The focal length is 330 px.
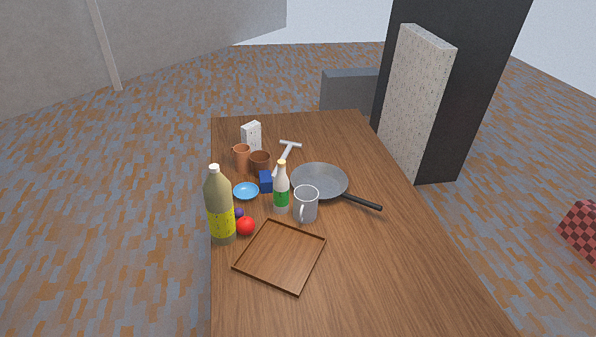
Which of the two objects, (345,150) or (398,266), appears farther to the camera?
(345,150)

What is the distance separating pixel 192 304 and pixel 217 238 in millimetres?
951

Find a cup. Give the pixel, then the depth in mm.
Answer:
[259, 158], 1453 mm

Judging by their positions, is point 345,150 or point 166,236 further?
point 166,236

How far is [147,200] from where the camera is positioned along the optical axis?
97.96 inches

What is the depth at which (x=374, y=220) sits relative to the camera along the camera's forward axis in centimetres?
126.9

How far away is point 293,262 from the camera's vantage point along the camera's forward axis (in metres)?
1.100

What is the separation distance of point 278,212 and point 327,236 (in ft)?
0.673

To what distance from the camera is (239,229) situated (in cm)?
115.7

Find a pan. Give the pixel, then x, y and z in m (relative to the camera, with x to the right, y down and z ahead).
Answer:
(327,182), at (0.124, 0.061, 1.428)

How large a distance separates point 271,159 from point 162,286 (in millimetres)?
1052

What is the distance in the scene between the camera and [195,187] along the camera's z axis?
2626mm

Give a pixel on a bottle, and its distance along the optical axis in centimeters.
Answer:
(219, 207), 103.6 centimeters

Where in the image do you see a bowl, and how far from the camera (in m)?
[246, 191], 1.366 m

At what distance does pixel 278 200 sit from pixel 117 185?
191.6 cm

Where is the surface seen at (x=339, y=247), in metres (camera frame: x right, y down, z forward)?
(0.143, 0.274, 1.162)

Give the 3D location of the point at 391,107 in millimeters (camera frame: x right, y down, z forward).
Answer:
(642, -419, 2309)

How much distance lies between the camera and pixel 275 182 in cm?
119.5

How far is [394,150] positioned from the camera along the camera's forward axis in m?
2.316

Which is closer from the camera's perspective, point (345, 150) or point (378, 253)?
point (378, 253)

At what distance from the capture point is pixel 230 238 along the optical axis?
1.141 metres
